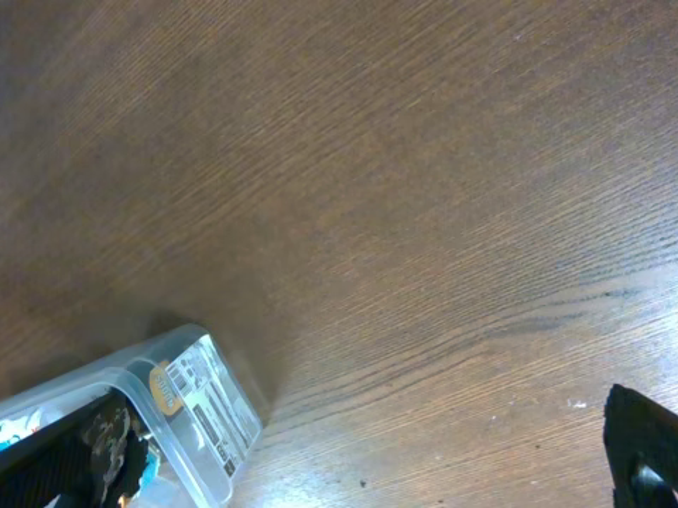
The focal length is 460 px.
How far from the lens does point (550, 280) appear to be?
0.939ft

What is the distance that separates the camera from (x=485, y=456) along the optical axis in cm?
33.4

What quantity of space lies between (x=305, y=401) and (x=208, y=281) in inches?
4.72

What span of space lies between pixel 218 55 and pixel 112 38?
0.08 metres

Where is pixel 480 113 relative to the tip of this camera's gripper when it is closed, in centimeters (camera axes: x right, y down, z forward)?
(8.2, -11.8, 17.4)

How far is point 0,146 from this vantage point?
1.195 feet

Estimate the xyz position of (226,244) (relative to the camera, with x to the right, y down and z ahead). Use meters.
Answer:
(-0.082, -0.007, 0.337)

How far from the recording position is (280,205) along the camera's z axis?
0.32 metres

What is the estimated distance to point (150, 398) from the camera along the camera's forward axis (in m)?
0.27

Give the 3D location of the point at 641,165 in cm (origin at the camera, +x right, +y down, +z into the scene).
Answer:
(17.3, -5.0, 25.6)

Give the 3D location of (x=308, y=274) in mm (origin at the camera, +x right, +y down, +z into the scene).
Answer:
(-21, 14, 327)

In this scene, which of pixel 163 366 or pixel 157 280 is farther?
pixel 157 280

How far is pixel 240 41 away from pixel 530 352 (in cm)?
27.8

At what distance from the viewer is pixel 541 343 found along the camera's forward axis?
0.30 meters

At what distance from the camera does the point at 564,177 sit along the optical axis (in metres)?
0.27

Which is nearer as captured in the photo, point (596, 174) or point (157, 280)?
point (596, 174)

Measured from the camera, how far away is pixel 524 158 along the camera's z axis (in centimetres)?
27.0

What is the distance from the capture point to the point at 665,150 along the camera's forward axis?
250 mm

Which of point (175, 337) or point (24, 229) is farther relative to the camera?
point (24, 229)

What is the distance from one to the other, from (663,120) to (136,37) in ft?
1.09

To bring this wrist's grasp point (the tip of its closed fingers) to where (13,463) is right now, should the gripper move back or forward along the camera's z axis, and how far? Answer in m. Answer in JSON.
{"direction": "back", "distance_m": 0.029}

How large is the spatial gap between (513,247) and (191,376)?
22.9cm

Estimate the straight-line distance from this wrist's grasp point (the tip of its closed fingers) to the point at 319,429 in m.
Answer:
0.29

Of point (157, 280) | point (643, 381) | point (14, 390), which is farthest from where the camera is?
point (14, 390)

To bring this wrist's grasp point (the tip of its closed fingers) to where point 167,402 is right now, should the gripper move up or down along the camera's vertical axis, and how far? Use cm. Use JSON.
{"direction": "down", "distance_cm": 5.6}

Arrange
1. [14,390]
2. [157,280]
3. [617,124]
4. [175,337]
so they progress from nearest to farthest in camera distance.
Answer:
[617,124], [175,337], [157,280], [14,390]

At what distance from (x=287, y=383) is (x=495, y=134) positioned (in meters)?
0.23
